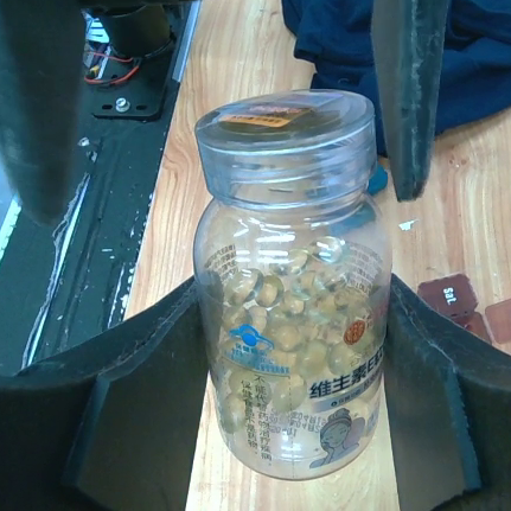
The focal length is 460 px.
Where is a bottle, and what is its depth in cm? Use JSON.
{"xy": [293, 259], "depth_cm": 9.8}
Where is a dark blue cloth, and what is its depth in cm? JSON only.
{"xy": [496, 19], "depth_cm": 40.1}
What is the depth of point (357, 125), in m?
0.093
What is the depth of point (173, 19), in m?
0.499
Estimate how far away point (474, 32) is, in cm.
40.6
